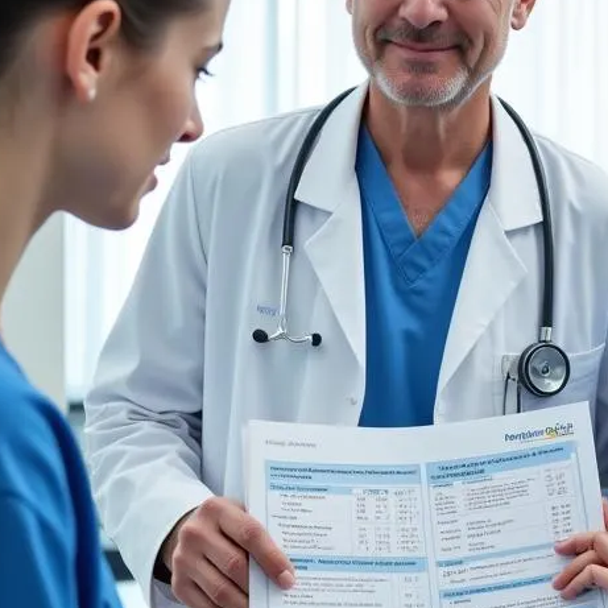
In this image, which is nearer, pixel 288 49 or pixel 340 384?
pixel 340 384

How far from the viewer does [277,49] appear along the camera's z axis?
479 cm

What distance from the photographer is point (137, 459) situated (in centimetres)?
164

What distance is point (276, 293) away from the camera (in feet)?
5.46

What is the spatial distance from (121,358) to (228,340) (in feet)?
0.45

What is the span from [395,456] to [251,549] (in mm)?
156

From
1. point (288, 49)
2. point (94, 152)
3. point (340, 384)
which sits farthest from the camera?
point (288, 49)

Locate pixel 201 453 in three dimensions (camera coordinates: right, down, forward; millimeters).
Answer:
(-115, 168, 1712)

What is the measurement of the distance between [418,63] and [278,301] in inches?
12.2

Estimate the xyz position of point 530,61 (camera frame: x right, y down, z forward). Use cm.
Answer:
(79, -85, 520)

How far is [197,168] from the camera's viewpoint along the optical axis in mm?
1737

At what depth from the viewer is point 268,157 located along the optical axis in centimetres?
174

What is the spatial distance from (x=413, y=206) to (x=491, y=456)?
433 mm

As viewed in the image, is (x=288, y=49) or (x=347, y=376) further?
(x=288, y=49)

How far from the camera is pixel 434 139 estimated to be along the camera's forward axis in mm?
1742

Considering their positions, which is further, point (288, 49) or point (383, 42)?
point (288, 49)

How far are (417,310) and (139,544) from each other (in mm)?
397

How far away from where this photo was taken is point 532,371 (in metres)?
1.58

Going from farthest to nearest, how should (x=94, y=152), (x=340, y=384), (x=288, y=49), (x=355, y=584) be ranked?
(x=288, y=49), (x=340, y=384), (x=355, y=584), (x=94, y=152)

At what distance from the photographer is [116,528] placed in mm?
1601

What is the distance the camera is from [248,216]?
172 centimetres

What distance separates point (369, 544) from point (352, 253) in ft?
1.32

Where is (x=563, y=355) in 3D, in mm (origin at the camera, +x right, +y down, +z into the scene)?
(279, 56, 1596)
